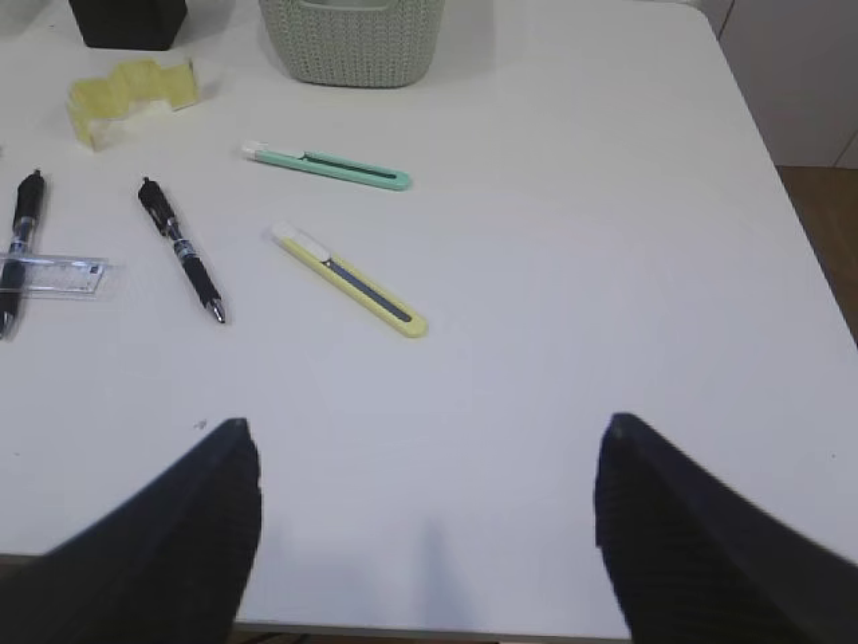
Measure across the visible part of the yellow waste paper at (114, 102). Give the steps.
Real size ≈ 9.6 cm
Edges: (71, 120), (192, 71)
Size in the image = √((192 − 71)² + (120 − 71)²) = 131 px
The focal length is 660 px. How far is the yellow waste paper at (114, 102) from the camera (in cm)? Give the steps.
Distance = focal length × real size ÷ size in the image = 660 × 9.6 ÷ 131 = 48.4 cm
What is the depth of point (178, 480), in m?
0.09
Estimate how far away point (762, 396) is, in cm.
38.6
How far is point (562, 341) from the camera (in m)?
0.41
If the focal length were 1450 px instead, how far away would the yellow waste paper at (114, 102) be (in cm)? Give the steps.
Distance = focal length × real size ÷ size in the image = 1450 × 9.6 ÷ 131 = 106.3 cm
